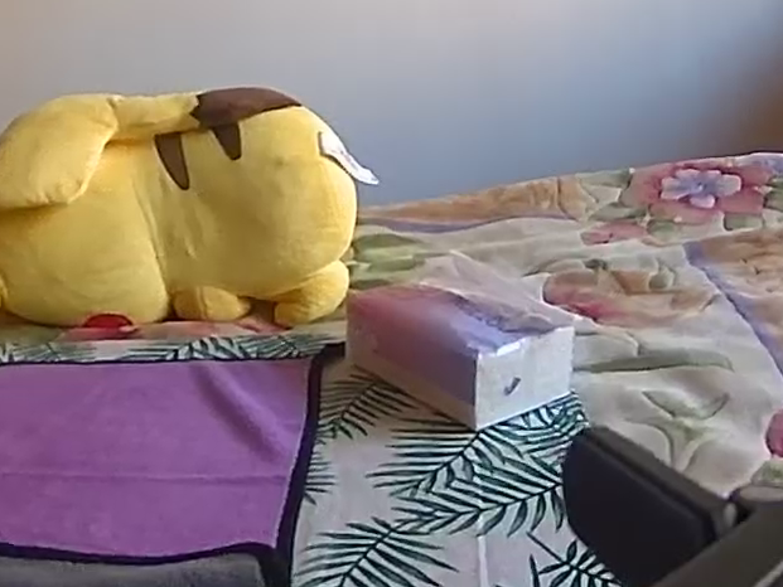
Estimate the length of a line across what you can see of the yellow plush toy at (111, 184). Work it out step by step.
True size ≈ 21.3 cm
Opposite edges: (107, 95), (119, 315)
Size in the image = √((119 - 107)² + (315 - 95)²) = 220 px
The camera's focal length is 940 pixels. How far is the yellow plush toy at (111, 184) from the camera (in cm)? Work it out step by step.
Distance = focal length × true size / size in the image = 940 × 21.3 / 220 = 91.0 cm
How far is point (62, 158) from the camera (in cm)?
84.7
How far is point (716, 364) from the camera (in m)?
0.64
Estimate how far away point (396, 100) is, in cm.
181.9
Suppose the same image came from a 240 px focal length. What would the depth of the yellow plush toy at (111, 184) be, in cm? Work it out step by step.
Distance = focal length × true size / size in the image = 240 × 21.3 / 220 = 23.2 cm
